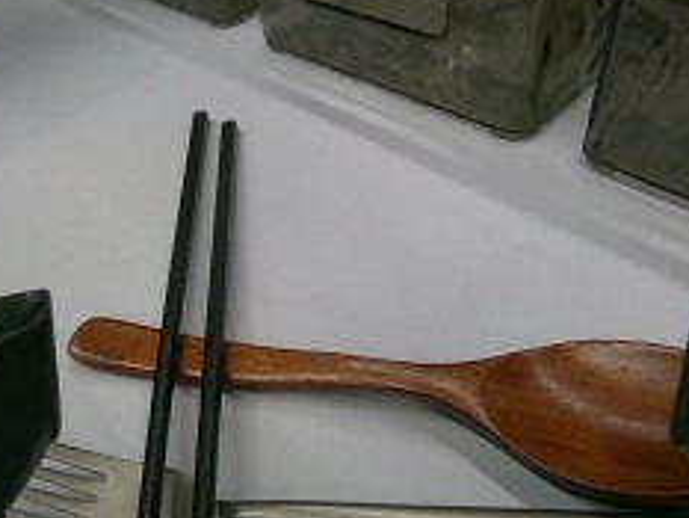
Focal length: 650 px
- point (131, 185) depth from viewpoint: 0.249 m
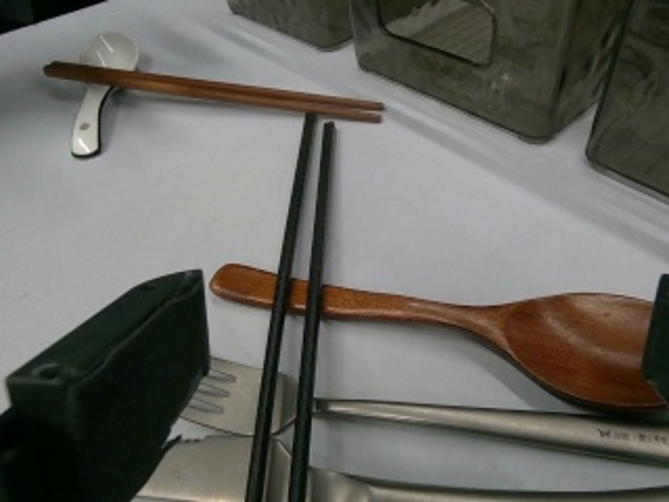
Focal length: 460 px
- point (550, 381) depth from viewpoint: 0.134 m
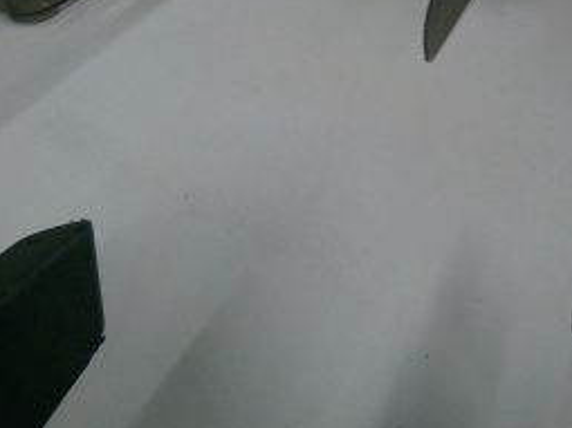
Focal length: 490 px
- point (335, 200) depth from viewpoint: 0.152 m
